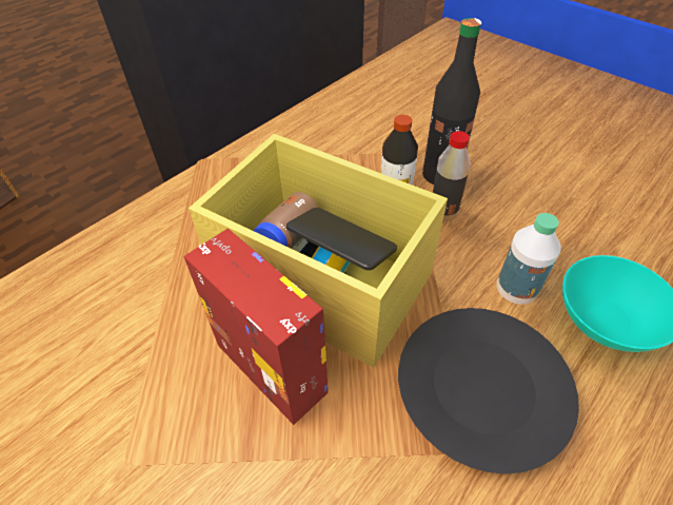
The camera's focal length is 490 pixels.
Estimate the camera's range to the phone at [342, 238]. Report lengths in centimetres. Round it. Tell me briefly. Around 69 centimetres.
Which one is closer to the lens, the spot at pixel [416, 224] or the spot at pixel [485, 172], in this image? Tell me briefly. Should be the spot at pixel [416, 224].
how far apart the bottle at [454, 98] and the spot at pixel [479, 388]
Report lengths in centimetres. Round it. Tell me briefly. approx 46 centimetres
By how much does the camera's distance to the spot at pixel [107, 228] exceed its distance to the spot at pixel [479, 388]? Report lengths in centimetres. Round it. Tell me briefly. It's 22 centimetres farther away.
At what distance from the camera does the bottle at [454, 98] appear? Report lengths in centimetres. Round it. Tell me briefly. 81 centimetres or so.
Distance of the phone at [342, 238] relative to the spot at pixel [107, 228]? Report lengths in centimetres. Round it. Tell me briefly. The distance is about 47 centimetres.
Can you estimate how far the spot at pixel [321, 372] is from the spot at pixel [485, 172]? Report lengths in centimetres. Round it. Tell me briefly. 57 centimetres or so.
